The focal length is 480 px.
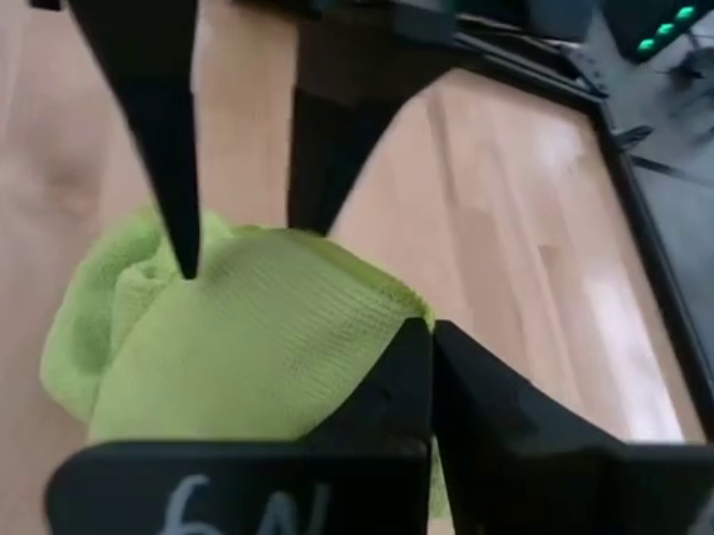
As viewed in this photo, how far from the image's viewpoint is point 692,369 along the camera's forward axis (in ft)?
1.40

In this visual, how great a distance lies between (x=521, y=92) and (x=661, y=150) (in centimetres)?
270.9

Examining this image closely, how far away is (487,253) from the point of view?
1.253ft

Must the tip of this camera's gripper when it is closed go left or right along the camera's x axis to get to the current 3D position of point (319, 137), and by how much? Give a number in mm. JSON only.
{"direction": "left", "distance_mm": 26}

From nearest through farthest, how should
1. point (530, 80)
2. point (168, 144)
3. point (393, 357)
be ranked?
point (393, 357) < point (168, 144) < point (530, 80)

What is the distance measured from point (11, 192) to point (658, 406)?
47.9 centimetres

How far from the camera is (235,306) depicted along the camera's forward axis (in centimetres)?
14.2

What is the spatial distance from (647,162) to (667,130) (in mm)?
483

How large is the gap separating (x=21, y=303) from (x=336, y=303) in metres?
0.18

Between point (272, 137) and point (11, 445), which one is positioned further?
point (272, 137)

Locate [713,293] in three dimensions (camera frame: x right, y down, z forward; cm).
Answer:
(175.3, 12.8, 229.2)

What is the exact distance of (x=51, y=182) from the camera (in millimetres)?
255

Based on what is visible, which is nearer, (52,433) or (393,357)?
(393,357)

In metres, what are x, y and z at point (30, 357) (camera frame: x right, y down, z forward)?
(-0.145, 0.040, 0.220)

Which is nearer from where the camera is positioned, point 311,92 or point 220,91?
point 311,92

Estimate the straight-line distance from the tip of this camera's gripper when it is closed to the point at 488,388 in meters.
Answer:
0.04

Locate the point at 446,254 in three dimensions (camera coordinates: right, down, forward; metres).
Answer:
(0.068, -0.010, 0.362)

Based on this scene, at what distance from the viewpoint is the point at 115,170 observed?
0.27 m

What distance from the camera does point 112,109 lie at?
287mm

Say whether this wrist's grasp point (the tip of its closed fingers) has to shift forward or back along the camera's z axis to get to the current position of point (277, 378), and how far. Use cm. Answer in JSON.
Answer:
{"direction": "forward", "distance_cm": 2.4}

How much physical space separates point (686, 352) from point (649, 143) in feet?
8.87

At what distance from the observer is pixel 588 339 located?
0.39m

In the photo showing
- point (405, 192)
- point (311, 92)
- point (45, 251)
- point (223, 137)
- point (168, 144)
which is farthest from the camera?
point (405, 192)

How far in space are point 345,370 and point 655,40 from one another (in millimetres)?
3583

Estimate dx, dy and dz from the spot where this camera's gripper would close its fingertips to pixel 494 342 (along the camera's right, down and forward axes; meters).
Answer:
(0.084, 0.036, 0.237)

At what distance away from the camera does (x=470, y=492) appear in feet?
0.22

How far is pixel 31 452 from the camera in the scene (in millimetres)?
206
